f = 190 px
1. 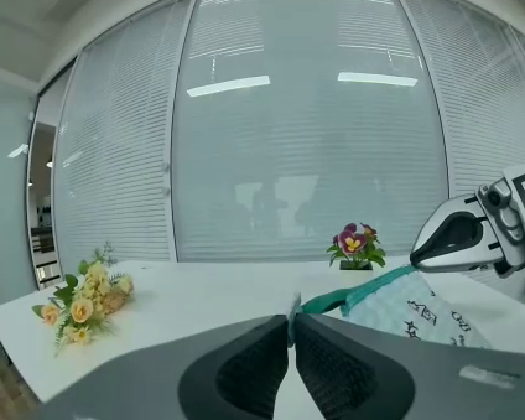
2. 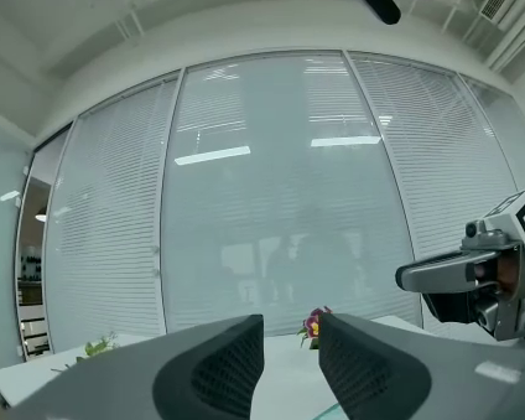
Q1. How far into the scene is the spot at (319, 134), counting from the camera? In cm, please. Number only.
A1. 81.4

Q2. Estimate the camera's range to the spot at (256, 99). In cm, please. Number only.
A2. 93.1

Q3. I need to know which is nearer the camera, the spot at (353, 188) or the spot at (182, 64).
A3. spot at (353, 188)

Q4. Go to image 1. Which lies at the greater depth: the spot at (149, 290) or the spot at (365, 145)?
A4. spot at (365, 145)

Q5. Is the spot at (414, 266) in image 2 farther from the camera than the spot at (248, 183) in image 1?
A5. Nope

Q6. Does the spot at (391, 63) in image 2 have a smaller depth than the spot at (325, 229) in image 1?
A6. Nope

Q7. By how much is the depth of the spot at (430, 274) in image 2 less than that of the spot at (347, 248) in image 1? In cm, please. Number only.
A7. 18.4

